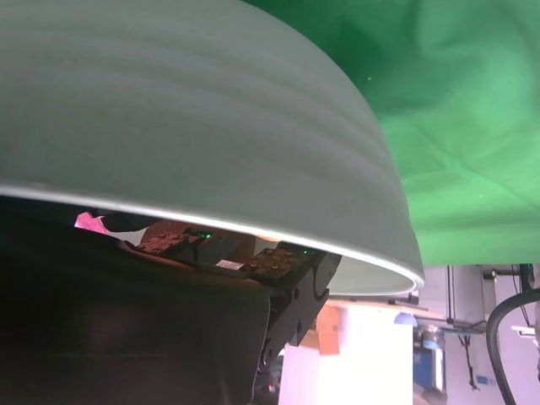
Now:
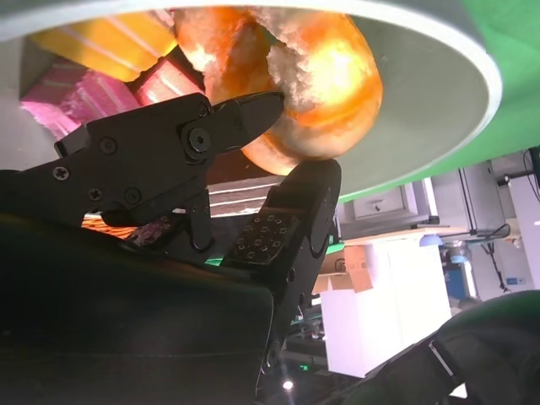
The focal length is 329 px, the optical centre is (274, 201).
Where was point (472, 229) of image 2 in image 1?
[450, 317]
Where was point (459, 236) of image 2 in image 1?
[435, 322]
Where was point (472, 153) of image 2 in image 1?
[448, 254]
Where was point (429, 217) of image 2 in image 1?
[409, 296]
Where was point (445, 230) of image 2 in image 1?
[423, 313]
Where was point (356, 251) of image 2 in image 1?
[331, 312]
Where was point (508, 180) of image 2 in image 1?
[495, 275]
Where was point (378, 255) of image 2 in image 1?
[351, 321]
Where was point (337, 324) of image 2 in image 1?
[294, 382]
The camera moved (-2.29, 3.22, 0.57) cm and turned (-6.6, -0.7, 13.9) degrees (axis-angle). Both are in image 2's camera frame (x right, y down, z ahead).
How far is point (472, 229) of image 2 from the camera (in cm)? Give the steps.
Same point in image 1: (450, 317)
Lens distortion: small
With the camera's turn undone = (450, 317) rotated by (6.6, 0.7, -13.9) degrees = (468, 232)
Shift in x = 468 - 472 = -4 px, too small to triangulate
Depth by eye ~ 226.6 cm
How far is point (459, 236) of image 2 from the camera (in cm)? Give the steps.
Same point in image 1: (435, 322)
Lens distortion: small
With the camera's turn undone = (435, 322) rotated by (6.6, 0.7, -13.9) degrees = (455, 240)
Shift in x = 455 - 459 = -4 px, too small to triangulate
Depth by eye ~ 234.4 cm
